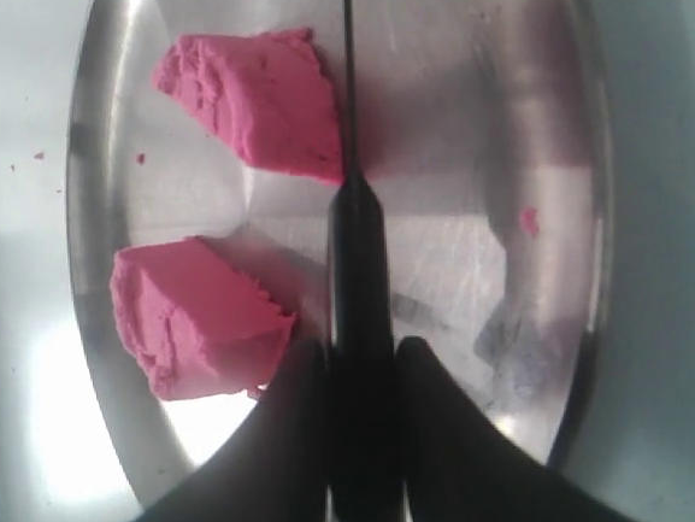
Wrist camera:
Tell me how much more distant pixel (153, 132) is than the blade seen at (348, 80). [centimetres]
8.8 cm
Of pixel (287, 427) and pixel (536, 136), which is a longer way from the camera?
pixel (536, 136)
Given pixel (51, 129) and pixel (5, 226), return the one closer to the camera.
pixel (51, 129)
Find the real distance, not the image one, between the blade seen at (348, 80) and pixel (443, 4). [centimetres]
3.6 cm
